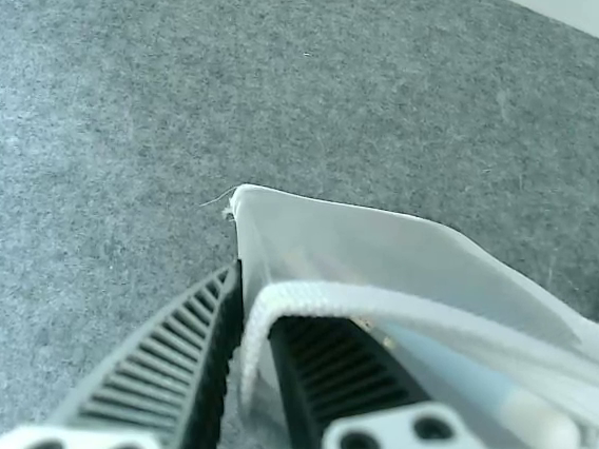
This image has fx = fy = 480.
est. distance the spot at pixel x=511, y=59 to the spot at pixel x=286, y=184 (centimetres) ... 25
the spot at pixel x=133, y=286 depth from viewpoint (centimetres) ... 29
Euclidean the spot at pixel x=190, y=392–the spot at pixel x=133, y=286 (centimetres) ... 22
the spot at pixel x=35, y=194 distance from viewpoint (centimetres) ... 30
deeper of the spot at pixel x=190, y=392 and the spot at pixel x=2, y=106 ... spot at pixel x=2, y=106
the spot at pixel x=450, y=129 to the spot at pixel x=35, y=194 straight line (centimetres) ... 31
